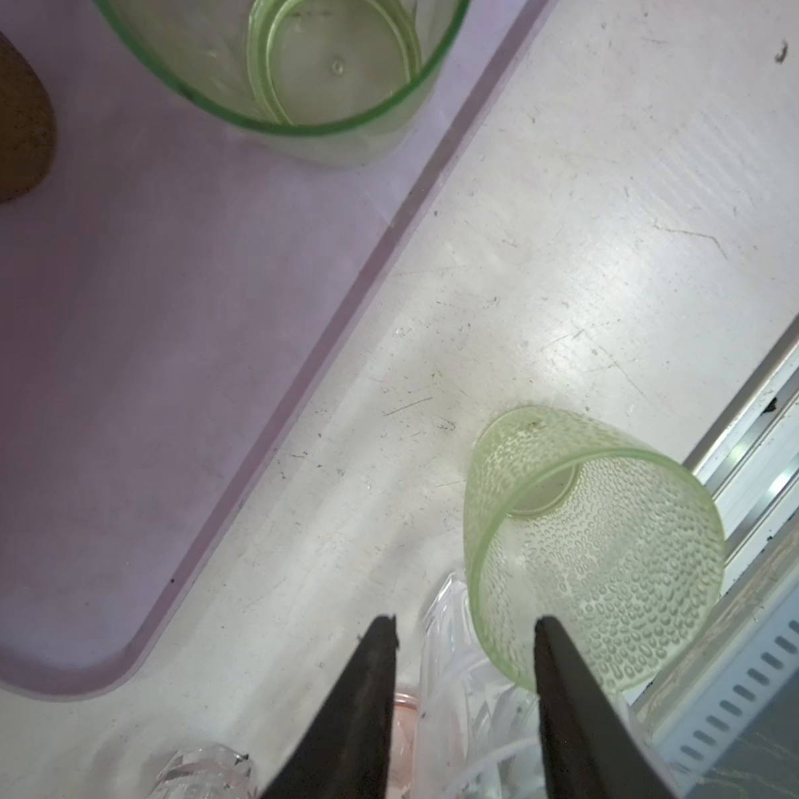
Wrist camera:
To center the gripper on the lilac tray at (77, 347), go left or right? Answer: Left, I think.
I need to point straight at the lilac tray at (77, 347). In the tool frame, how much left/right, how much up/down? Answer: It's 0.137 m left and 0.030 m up.
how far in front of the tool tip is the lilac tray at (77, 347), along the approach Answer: 0.091 m forward.
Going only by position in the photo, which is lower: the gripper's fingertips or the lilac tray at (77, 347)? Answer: The gripper's fingertips are lower in the photo.
